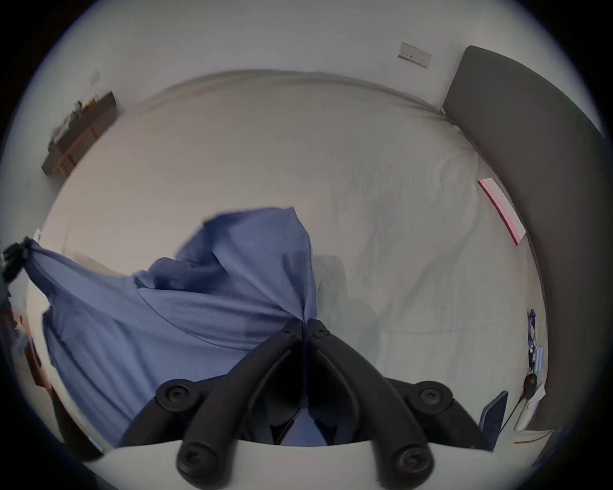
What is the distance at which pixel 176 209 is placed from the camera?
22.5 centimetres

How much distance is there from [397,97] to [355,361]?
3.135 ft

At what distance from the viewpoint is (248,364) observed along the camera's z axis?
0.063m

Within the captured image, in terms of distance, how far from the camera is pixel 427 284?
198 millimetres

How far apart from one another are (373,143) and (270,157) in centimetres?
21.7

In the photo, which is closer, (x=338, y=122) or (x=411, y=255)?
(x=411, y=255)

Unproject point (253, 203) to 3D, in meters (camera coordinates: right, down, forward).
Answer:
(-0.073, -0.057, 0.235)

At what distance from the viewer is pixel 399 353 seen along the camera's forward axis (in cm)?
16.1

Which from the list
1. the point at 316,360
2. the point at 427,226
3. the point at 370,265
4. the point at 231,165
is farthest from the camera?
the point at 231,165

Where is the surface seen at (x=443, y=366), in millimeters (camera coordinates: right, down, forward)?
(171, 152, 149)

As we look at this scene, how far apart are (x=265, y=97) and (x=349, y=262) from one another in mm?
539

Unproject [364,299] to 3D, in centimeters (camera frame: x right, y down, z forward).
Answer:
(6.3, 6.0, 18.8)

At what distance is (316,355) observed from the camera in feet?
0.242

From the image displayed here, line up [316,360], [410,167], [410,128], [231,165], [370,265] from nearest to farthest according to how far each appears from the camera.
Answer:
[316,360] → [370,265] → [231,165] → [410,167] → [410,128]

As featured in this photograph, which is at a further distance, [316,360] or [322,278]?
[322,278]

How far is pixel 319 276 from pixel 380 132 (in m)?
0.381

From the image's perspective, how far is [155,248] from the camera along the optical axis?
0.643 ft

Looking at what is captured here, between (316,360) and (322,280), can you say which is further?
(322,280)

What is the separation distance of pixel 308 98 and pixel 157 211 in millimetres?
500

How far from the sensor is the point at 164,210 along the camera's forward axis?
223 mm

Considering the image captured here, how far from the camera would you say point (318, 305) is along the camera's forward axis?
183 millimetres

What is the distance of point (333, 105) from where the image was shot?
1.342 feet

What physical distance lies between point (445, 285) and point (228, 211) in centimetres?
31.5
